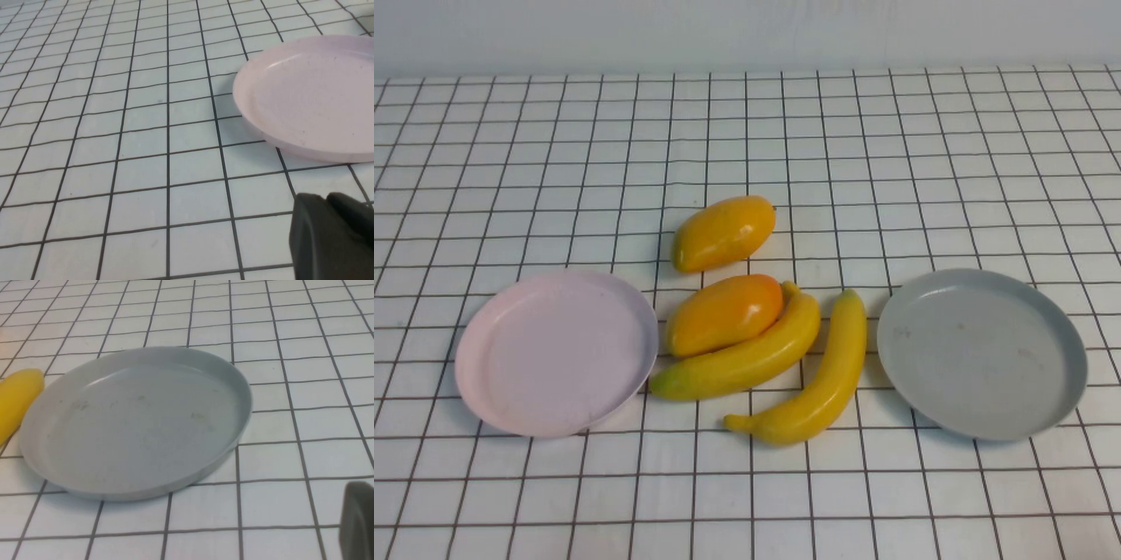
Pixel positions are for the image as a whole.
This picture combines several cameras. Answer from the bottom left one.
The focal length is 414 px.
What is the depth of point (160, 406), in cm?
35.0
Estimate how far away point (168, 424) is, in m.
0.33
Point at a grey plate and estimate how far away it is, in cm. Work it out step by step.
Location: (138, 424)
Endpoints: (20, 448), (252, 401)
Apparent size = sqrt((252 - 20)^2 + (448 - 401)^2) = 237 px
True size ≈ 17.8 cm
Distance from the camera = focal length * true size / apparent size = 414 * 17.8 / 237 = 31.1 cm
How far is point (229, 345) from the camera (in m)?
0.42
